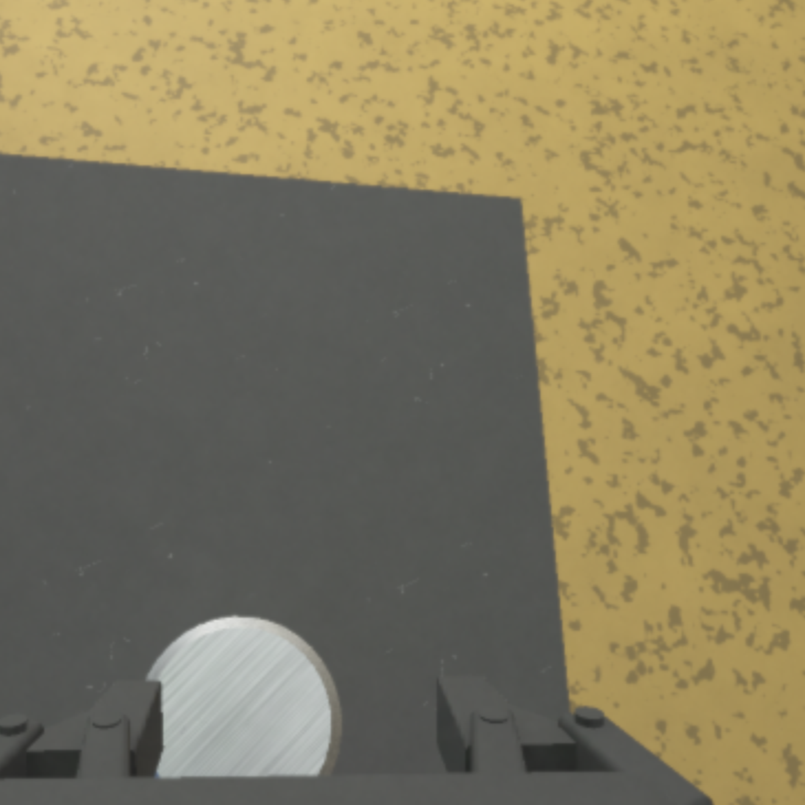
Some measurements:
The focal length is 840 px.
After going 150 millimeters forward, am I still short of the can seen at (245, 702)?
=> No
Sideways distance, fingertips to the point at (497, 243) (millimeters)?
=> 120 millimeters right.
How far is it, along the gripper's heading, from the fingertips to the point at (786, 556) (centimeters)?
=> Approx. 27.8 centimeters.
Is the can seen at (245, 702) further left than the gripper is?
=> Yes
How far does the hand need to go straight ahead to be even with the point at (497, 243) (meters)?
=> 0.355 meters ahead.
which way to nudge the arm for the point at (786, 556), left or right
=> Right, that's it.
